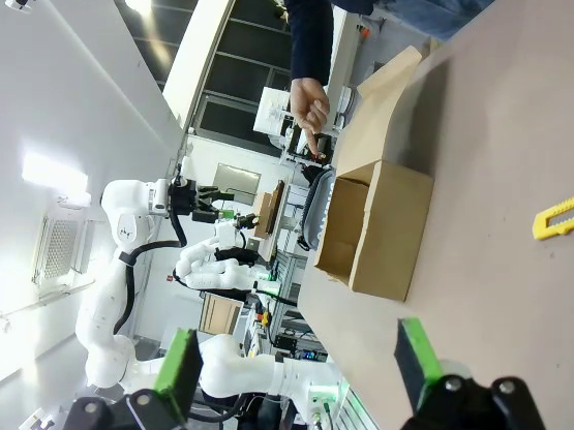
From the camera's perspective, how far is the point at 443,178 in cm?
47.6

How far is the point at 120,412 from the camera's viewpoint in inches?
3.62

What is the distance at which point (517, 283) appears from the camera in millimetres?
287

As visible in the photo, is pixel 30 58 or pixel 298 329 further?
pixel 298 329

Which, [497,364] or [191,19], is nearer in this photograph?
[497,364]

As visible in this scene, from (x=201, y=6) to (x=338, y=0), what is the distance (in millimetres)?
6370

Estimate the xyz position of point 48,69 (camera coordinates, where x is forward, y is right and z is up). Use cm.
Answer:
(203.5, -160.8, 99.5)

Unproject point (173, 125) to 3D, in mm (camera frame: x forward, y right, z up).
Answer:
(5460, -1742, 1381)

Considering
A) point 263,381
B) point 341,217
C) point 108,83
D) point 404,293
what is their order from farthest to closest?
point 108,83
point 263,381
point 341,217
point 404,293

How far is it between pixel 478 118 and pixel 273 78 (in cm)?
613.8

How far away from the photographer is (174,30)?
568.3 centimetres

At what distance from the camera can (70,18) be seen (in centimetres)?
203.2

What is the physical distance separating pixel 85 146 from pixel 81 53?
87.7 cm

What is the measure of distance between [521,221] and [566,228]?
2.61 inches

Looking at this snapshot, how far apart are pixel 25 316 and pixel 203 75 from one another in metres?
4.737

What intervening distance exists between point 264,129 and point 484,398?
16.659 ft

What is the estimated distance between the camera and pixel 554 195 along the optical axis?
0.263m

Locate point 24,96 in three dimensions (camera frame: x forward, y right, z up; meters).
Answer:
(1.886, -1.668, 0.768)

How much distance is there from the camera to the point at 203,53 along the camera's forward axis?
5.777 m

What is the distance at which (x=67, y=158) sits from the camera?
267.4cm

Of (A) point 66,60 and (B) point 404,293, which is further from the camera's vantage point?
(A) point 66,60

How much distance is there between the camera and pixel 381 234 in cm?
49.0

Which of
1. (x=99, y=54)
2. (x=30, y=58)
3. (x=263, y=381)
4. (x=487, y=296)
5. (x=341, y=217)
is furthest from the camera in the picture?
(x=99, y=54)
